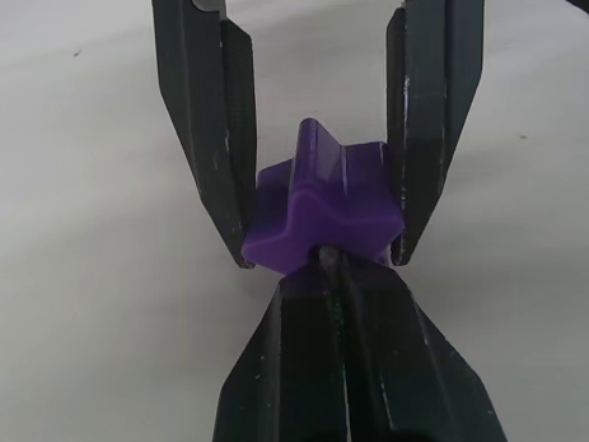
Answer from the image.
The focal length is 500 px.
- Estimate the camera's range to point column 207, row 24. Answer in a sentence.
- The distance from the camera to point column 207, row 24 is 9.0 cm.
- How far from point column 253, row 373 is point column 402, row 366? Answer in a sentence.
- The estimated distance from point column 253, row 373 to point column 402, row 366 is 2.0 cm.
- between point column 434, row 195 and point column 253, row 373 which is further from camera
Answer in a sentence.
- Ranking point column 434, row 195 and point column 253, row 373 by depth, the farther comes out as point column 434, row 195.
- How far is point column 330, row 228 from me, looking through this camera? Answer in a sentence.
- The camera is separated from point column 330, row 228 by 9.2 cm.
